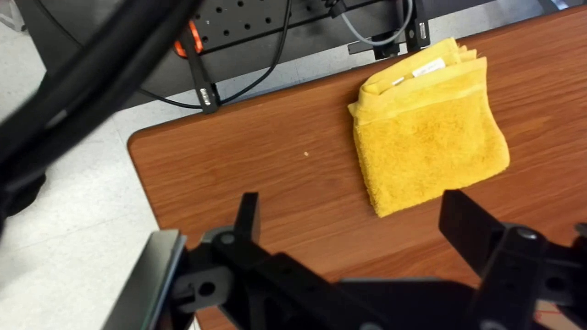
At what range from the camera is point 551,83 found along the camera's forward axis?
1.457 ft

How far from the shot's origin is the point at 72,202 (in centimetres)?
113.1

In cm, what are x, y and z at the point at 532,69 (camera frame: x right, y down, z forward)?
(30.6, -12.5, 43.5)

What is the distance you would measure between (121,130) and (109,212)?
0.292 meters

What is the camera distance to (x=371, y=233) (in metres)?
0.453

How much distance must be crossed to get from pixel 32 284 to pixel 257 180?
1.233 metres

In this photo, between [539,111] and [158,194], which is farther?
[539,111]

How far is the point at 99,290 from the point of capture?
122.8cm

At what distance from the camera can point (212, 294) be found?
115mm

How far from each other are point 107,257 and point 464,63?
1262mm

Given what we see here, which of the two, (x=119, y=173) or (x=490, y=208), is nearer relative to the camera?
(x=490, y=208)

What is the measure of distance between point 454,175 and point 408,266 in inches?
5.78

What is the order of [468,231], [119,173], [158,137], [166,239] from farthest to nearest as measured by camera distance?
1. [119,173]
2. [158,137]
3. [468,231]
4. [166,239]

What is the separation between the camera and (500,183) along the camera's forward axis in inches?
18.50

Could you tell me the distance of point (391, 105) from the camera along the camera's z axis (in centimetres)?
38.4

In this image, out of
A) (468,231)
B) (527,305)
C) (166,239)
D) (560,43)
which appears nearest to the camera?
(527,305)

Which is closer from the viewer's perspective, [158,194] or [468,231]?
[468,231]

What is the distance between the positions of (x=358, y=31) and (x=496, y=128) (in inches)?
8.46

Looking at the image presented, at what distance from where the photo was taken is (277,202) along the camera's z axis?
1.370ft

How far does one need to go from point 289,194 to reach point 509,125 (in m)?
0.308

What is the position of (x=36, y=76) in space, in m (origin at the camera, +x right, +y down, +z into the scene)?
(-0.763, -0.265, 0.996)

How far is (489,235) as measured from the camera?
0.409ft

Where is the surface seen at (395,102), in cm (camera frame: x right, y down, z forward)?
(11.6, -7.3, 38.7)
